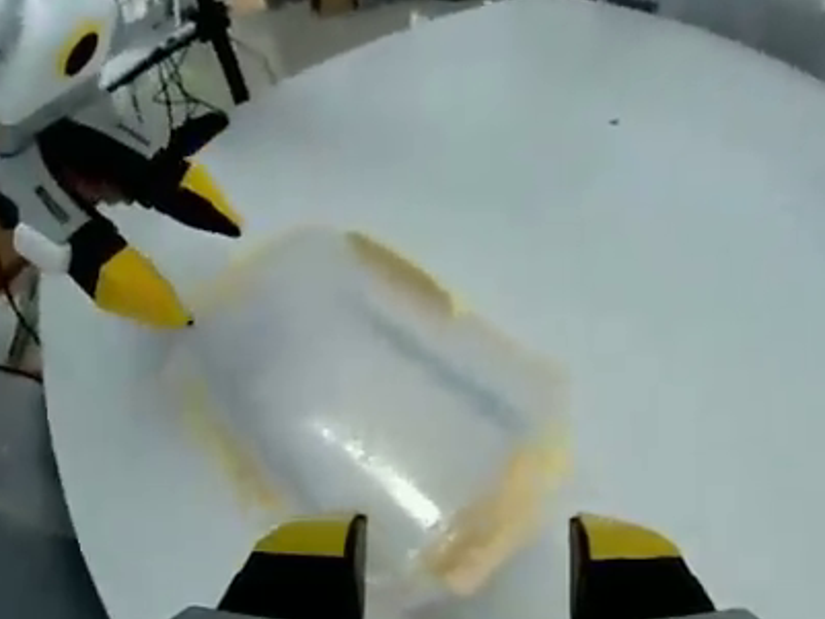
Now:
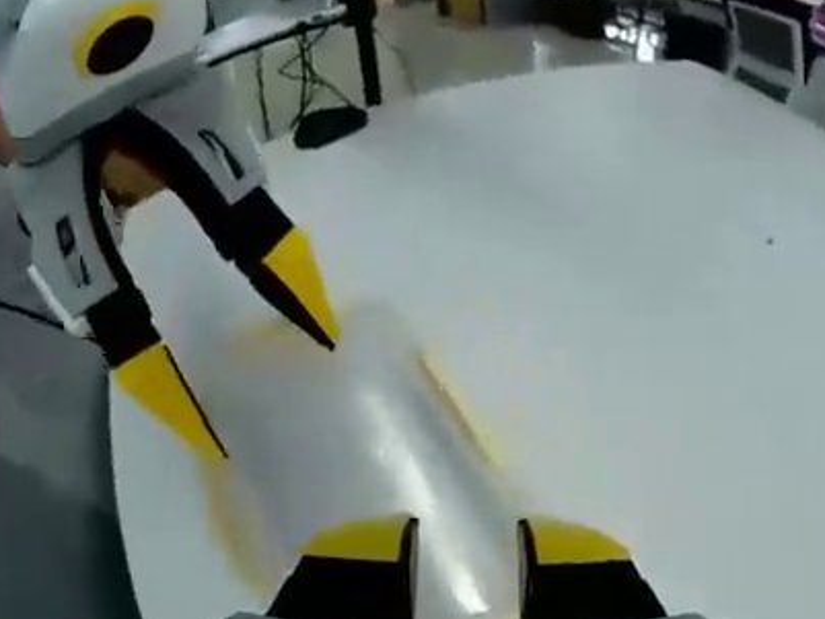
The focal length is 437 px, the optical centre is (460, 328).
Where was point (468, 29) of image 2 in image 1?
[342, 16]
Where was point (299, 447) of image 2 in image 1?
[189, 393]
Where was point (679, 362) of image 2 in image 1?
[515, 239]
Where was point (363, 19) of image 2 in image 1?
[217, 31]
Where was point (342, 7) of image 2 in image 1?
[191, 25]
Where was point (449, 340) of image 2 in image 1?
[300, 272]
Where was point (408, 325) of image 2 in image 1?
[266, 271]
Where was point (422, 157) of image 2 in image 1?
[277, 135]
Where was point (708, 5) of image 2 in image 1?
out of view
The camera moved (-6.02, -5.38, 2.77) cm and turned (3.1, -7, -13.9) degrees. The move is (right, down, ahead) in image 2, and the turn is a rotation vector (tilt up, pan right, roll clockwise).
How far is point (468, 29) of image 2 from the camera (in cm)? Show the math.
In image 1: (342, 16)
Lens distortion: too large to triangulate
Estimated depth ≈ 397.8 cm
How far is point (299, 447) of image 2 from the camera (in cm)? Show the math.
In image 1: (189, 393)
Lens distortion: too large to triangulate
Estimated depth ≈ 23.9 cm
